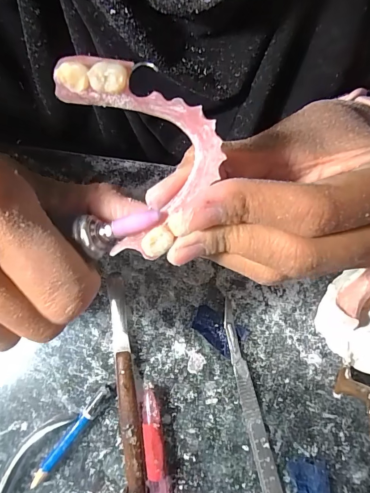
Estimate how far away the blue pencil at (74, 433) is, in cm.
19.9
